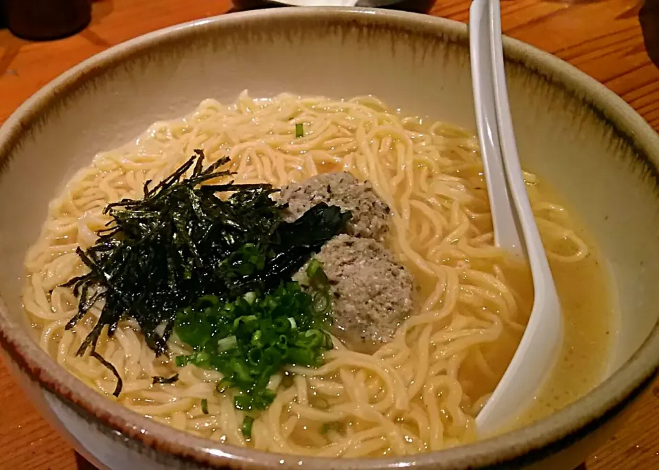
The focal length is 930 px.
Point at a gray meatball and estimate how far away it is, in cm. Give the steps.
Position in the image: (365, 291)
Edges: (349, 236), (380, 344)
Size in pixels = √((380 - 349)² + (344 - 236)²) = 112 px
Actual size ≈ 3.6 cm
Depth = focal length · actual size / size in pixels = 930 · 3.6 / 112 = 29.9 cm
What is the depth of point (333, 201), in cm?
32.0
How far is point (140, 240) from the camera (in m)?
0.300
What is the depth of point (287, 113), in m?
0.384
